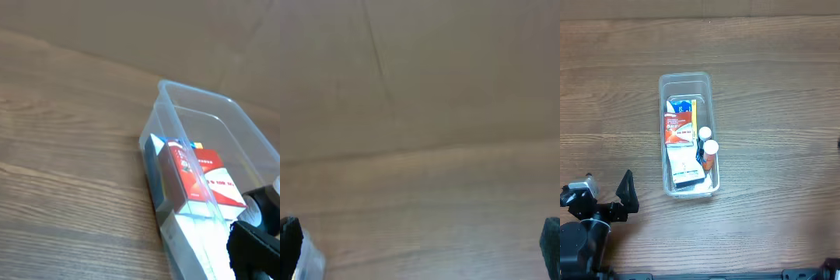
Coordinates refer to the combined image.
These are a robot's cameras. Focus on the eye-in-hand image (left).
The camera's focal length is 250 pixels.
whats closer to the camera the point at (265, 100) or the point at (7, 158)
The point at (7, 158)
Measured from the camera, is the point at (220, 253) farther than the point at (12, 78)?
No
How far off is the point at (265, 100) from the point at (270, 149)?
46.6 cm
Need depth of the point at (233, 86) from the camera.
69.0 cm
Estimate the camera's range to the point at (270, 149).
32.1 cm
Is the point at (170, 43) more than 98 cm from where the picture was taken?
No
